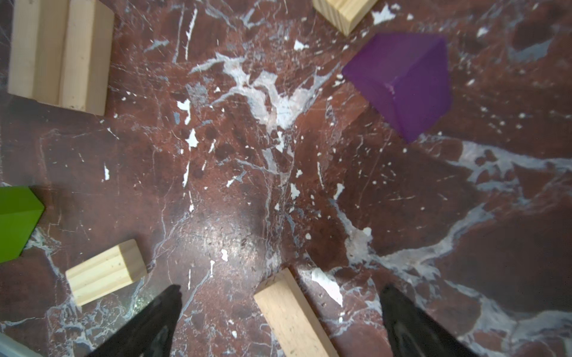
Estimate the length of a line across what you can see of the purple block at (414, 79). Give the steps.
Real span ≈ 5.7 cm
Edges: (373, 36), (446, 112)
Apparent span = √((446 - 373)² + (112 - 36)²) = 105 px
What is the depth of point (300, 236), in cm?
13.5
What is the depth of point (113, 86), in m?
0.160
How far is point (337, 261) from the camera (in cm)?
13.1
